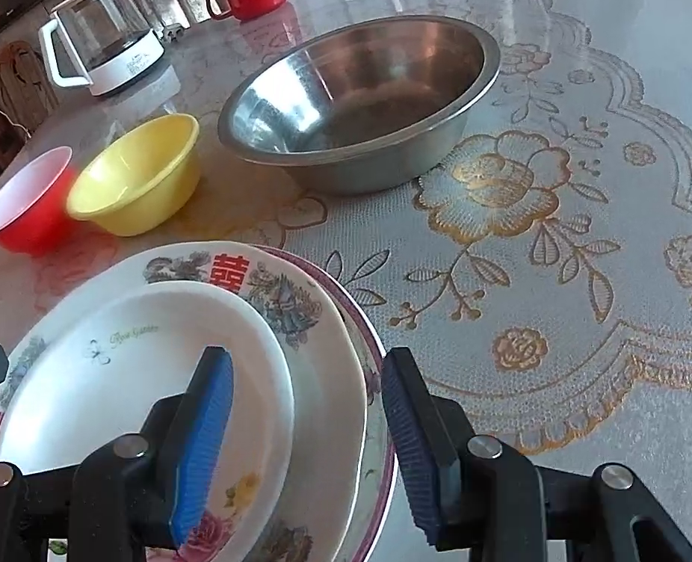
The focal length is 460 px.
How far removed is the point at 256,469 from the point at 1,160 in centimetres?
257.3

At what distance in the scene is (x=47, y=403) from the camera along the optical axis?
18.4 centimetres

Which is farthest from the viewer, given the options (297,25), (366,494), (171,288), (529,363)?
(297,25)

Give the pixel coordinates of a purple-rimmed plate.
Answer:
[377,387]

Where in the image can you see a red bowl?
[28,207]

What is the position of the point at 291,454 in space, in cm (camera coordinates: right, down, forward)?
(-1.6, 5.4, 13.4)

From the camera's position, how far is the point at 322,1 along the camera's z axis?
53.7 cm

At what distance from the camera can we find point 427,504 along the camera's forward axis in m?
0.073

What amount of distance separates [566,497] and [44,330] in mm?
241

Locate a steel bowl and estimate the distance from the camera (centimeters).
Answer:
(360, 104), 29.6 centimeters

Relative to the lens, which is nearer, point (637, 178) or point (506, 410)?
point (506, 410)

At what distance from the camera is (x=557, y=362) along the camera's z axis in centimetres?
16.5

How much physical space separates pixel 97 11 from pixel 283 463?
0.650 m

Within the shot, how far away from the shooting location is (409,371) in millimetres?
104

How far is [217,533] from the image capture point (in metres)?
0.136

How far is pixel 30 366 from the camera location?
19.3 centimetres

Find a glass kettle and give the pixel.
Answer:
(107, 43)

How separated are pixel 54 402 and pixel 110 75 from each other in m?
0.534

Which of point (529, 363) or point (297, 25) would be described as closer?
point (529, 363)

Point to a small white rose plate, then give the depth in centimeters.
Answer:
(122, 401), 20.1 centimeters

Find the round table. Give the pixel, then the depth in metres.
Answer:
(690, 312), 0.154 metres

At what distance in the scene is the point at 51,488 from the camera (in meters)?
0.065

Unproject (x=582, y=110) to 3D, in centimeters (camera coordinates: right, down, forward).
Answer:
(15.4, -10.4, 25.1)
